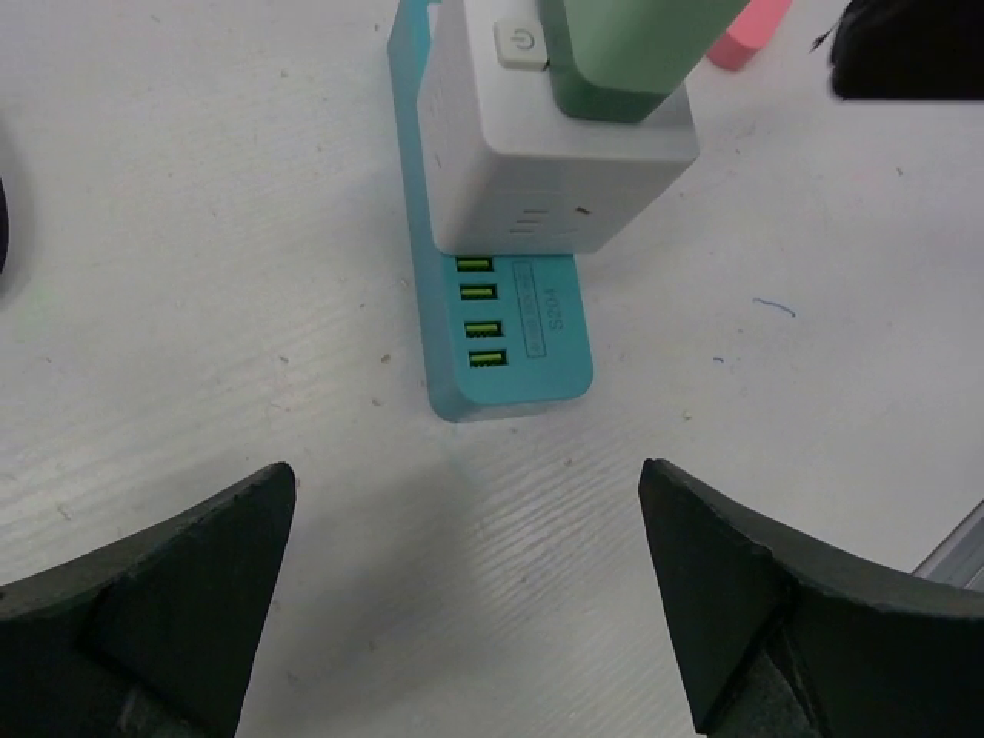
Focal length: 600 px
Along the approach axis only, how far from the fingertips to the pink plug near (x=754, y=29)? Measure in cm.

23.2 cm.

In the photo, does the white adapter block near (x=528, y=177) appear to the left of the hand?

Nope.

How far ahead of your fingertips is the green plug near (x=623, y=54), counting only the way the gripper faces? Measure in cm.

5.0 cm.

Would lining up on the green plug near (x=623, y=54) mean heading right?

Yep.

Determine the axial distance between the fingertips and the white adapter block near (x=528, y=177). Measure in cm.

5.3 cm.

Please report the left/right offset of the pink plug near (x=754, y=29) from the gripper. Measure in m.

0.131 m to the right.

